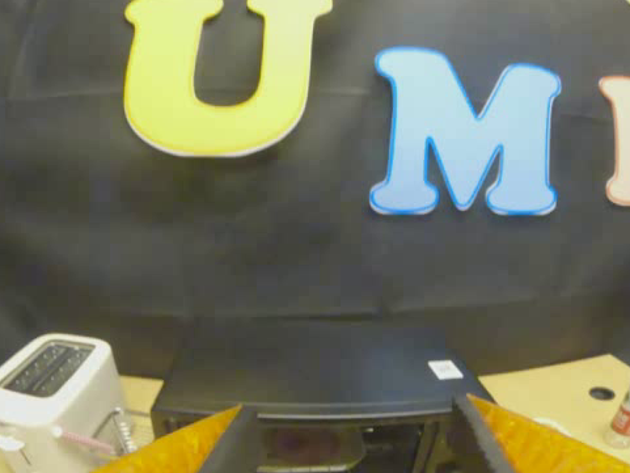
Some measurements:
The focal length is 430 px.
[INFO] the electric oven at (315, 397)–the spot at (544, 24) distance: 83.1 centimetres
[INFO] measured depth of the electric oven at (315, 397): 40.0 centimetres
[INFO] closer: the spot at (360, 233) or the white toaster at (53, 402): The white toaster at (53, 402)
